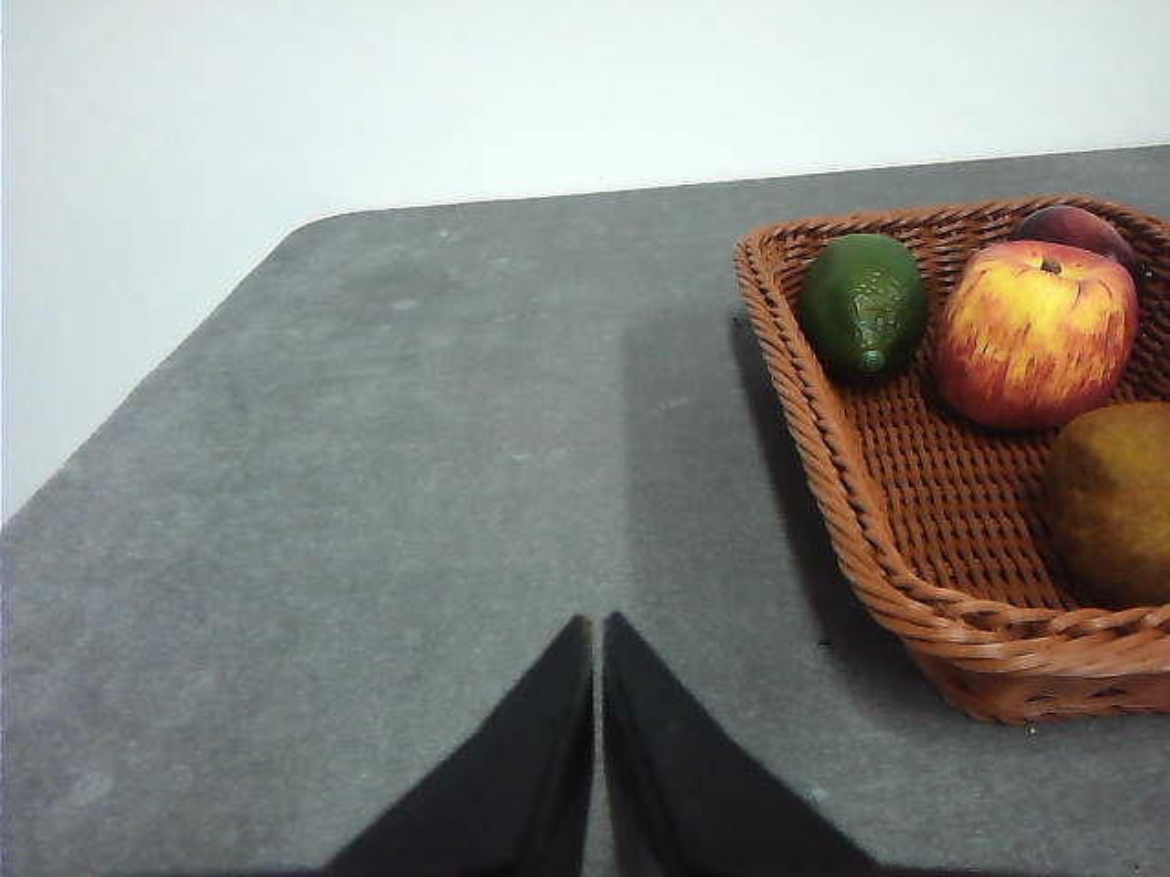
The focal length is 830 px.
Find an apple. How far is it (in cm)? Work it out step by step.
Location: (1037, 324)
Edges: (1014, 428), (1056, 243)
Size in pixels = sqrt((1056 - 1014)^2 + (428 - 243)^2) = 190 px
True size: about 7.5 cm
Depth = focal length * true size / size in pixels = 830 * 7.5 / 190 = 32.8 cm
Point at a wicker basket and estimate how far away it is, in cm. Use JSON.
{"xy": [927, 494], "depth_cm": 31.3}
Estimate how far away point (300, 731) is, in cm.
25.9
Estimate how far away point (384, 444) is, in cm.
39.5
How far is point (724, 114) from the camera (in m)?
0.67
